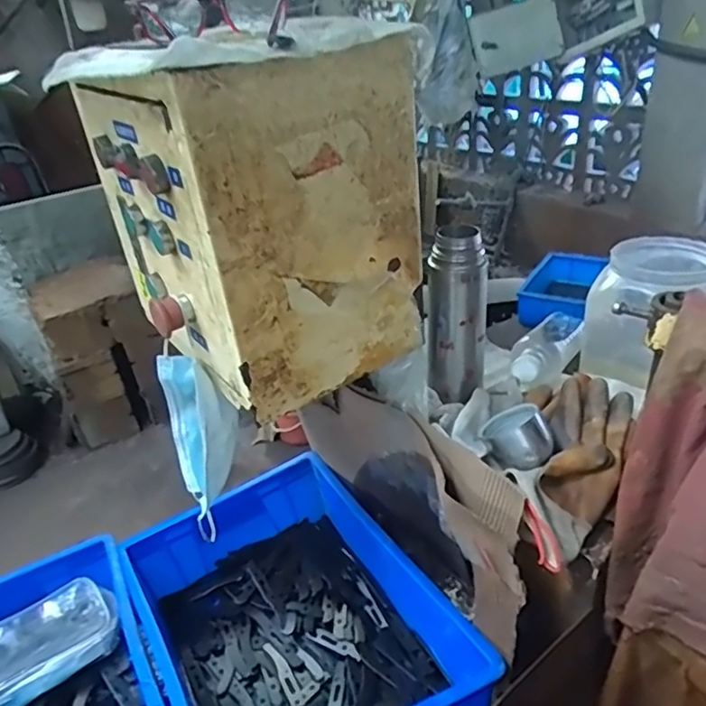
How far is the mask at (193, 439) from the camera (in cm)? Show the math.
Edges: (165, 340), (215, 539)
Real size ~ 20.7 cm
Size in pixels = sqrt((215 - 165)**2 + (539 - 340)**2) = 205 px
Focal length ~ 600 px
Depth = focal length * real size / size in pixels = 600 * 20.7 / 205 = 60.6 cm
